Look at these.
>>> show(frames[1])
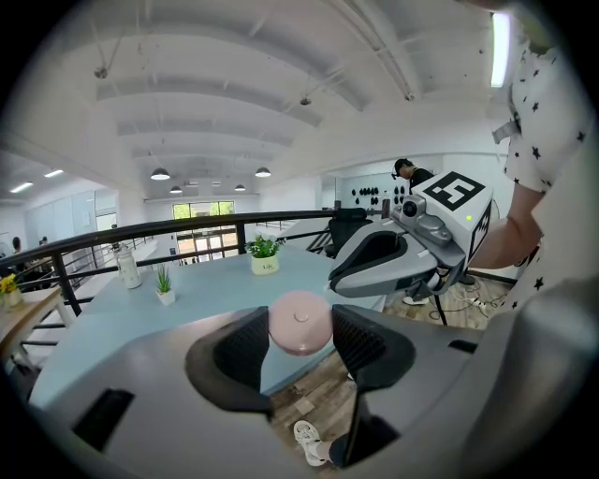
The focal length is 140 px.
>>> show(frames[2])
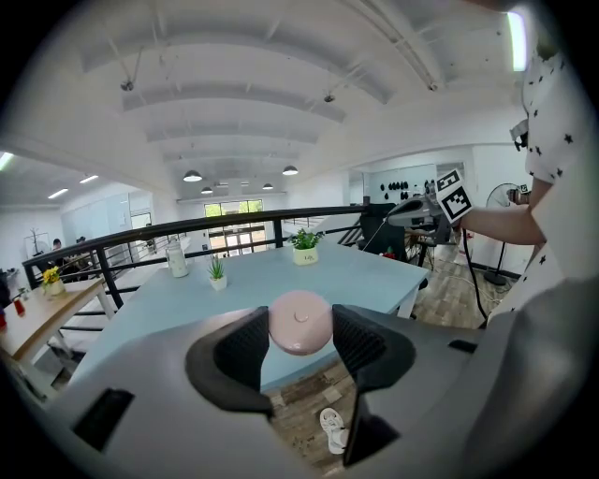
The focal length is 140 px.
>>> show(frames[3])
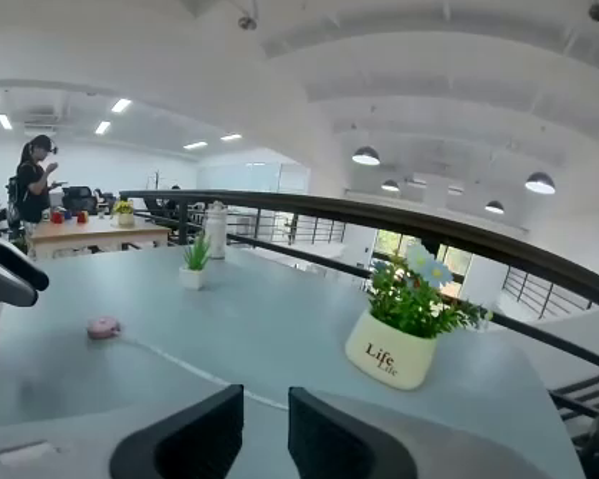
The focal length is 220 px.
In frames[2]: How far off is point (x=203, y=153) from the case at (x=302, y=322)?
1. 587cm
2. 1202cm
1. 587cm
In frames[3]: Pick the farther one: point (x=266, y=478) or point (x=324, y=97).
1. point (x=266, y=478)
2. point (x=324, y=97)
2. point (x=324, y=97)
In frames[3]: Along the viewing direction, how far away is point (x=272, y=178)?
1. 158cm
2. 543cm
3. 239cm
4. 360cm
2. 543cm
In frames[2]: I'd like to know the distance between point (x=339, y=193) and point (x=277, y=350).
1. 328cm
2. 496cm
2. 496cm
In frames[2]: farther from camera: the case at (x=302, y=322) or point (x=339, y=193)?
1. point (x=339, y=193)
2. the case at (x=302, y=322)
1. point (x=339, y=193)
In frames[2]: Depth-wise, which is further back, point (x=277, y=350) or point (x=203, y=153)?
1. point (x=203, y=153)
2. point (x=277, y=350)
1. point (x=203, y=153)
